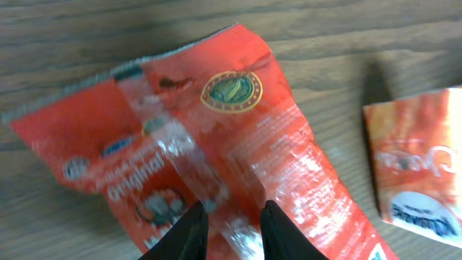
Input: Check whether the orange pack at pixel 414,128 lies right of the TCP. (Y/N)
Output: Y.
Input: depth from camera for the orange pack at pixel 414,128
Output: It's 119 millimeters away.
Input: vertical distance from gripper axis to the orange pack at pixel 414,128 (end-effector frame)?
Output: Target offset 20 millimeters up.
